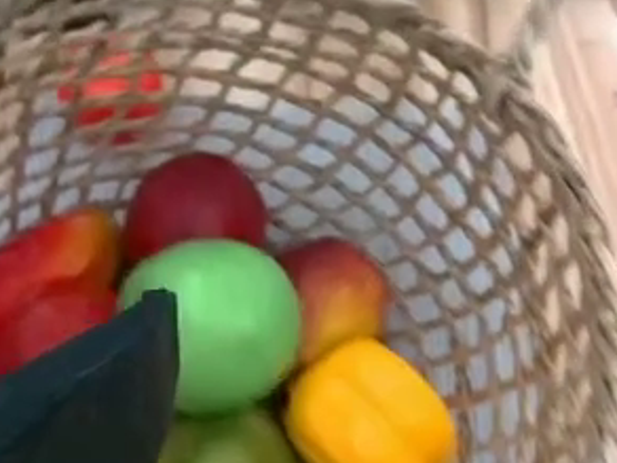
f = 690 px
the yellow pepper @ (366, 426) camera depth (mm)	310
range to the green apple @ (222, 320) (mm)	294
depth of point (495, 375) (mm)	353
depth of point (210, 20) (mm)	345
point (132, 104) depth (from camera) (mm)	400
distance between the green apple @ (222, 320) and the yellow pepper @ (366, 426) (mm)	81
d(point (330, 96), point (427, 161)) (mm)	67
